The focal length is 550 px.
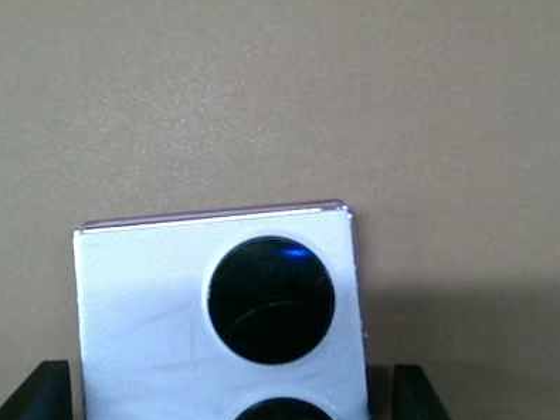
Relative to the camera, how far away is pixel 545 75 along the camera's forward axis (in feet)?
0.50

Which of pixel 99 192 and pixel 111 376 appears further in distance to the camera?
pixel 99 192

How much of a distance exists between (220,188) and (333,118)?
1.50 inches

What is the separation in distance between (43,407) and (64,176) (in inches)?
2.52

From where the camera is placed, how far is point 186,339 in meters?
0.14

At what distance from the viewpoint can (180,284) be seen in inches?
5.50

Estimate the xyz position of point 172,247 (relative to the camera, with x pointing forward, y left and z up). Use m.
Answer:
(0.140, 0.027, -0.009)

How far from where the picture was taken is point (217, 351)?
5.45 inches

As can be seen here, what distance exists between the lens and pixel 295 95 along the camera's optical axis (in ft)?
0.52

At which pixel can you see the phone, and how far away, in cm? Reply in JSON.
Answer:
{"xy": [149, 375], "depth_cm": 13.9}

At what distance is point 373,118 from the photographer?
0.16 meters

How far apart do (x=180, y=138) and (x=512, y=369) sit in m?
0.11

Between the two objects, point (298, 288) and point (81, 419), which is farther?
point (81, 419)

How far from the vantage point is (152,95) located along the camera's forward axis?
160mm

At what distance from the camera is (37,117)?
16.2cm

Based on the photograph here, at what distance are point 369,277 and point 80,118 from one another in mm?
96

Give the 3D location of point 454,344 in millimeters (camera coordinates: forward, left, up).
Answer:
(152, -48, -36)
